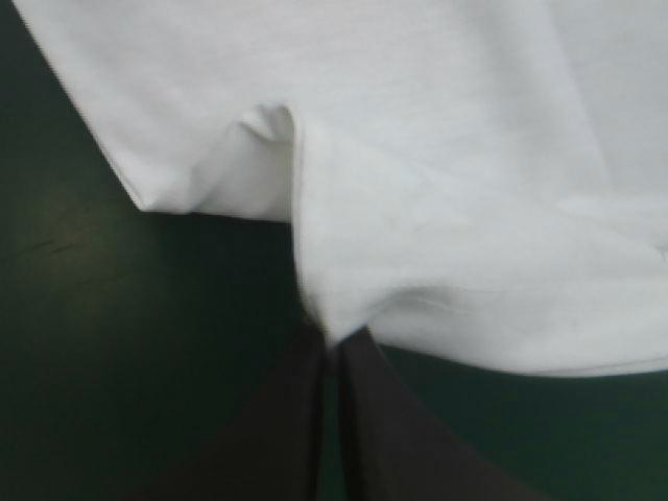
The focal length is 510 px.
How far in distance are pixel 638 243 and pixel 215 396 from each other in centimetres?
13.7

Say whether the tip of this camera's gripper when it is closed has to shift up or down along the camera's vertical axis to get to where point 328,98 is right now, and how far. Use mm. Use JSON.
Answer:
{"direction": "up", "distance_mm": 66}

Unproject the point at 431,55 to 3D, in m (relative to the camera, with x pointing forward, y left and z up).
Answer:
(0.144, -0.028, 0.047)

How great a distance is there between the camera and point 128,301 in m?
0.153

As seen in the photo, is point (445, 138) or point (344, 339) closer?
point (344, 339)

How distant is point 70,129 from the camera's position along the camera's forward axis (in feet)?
0.462

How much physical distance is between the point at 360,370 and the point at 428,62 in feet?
0.298

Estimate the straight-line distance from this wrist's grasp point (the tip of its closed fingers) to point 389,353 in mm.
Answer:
48

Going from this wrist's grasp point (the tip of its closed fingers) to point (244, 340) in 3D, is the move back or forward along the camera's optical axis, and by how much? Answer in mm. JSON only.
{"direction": "forward", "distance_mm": 39}

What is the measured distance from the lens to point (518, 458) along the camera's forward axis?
0.583 ft

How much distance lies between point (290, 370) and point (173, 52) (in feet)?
0.294

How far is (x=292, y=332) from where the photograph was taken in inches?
6.28

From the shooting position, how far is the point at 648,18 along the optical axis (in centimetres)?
15.0

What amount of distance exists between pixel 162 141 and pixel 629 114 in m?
0.134

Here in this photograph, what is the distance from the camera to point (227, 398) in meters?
0.163

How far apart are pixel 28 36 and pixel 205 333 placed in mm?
94

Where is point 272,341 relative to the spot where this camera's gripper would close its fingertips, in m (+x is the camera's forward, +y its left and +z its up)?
(0.040, 0.019, -0.005)

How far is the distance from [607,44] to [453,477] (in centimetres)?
13.7

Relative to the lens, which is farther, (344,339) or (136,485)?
(136,485)

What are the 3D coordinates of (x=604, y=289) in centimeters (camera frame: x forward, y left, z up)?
(15.7, -8.3, -2.0)

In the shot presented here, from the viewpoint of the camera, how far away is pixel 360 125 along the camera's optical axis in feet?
0.472

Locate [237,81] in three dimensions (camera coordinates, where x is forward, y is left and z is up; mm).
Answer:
(138, 25, 38)

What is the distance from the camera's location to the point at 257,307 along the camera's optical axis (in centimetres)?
15.7

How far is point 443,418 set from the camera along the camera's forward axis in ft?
0.563
